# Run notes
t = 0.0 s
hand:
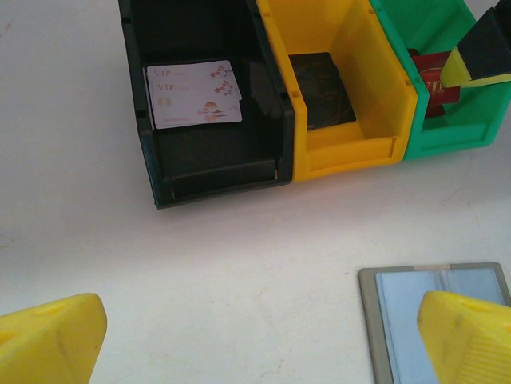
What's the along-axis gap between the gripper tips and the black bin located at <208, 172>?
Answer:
around 0.166 metres
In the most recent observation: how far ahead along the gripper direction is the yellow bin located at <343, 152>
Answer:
around 0.207 metres
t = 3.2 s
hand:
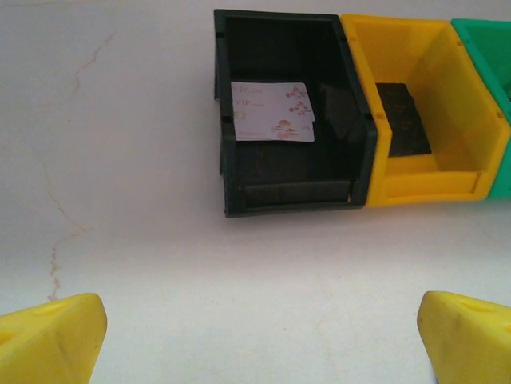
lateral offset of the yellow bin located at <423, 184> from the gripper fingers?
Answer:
right 0.142 metres
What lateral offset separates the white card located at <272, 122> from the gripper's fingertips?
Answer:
right 0.014 metres
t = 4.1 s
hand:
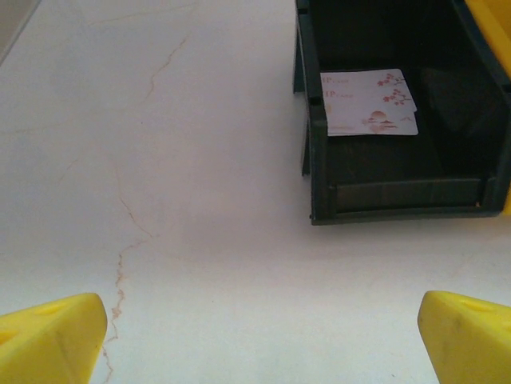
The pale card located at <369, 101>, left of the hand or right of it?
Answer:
right
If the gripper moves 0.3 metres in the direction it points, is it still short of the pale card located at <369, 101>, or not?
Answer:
nope
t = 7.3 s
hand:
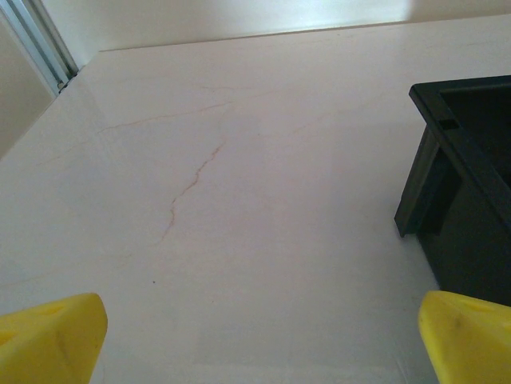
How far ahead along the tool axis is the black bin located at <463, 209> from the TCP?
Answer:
around 0.040 metres
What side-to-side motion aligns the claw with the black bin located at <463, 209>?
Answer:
right 0.081 metres
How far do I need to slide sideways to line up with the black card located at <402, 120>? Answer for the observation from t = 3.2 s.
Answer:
right 0.157 metres
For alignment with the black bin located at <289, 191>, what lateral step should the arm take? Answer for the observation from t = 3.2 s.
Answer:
right 0.024 metres
